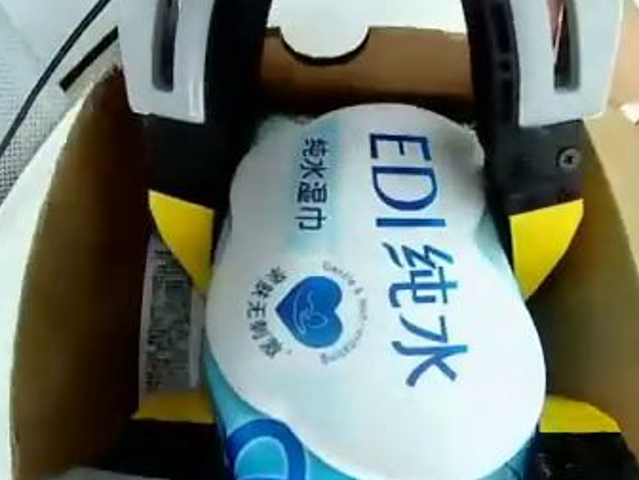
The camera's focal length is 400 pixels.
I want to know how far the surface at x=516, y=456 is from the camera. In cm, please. I'd say 7.0 cm.
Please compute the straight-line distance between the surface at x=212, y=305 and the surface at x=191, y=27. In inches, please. Estimated: 2.4 in.
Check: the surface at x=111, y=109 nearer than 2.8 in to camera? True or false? false
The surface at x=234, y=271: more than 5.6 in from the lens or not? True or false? false
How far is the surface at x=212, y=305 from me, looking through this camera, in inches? Depth: 3.5 in.
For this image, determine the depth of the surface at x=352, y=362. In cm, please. Depth: 7.7 cm.
